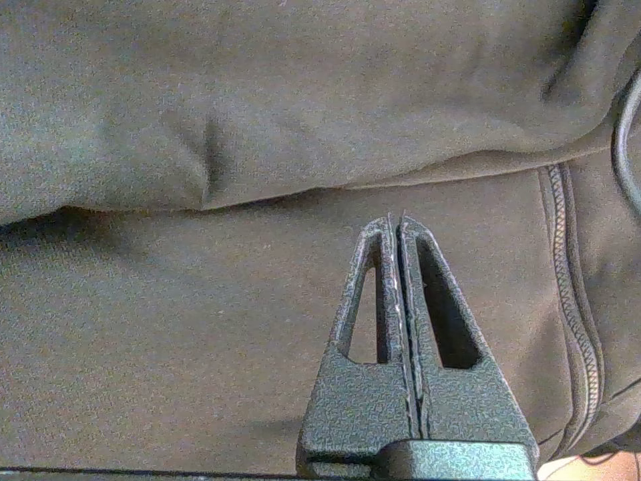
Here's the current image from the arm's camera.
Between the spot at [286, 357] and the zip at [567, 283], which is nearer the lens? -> spot at [286, 357]
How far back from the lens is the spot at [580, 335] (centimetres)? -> 21.2
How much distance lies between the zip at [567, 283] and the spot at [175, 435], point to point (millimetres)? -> 190
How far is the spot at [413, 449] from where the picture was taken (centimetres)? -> 6.5
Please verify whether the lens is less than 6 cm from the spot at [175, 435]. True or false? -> false
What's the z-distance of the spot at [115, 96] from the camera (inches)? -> 5.1
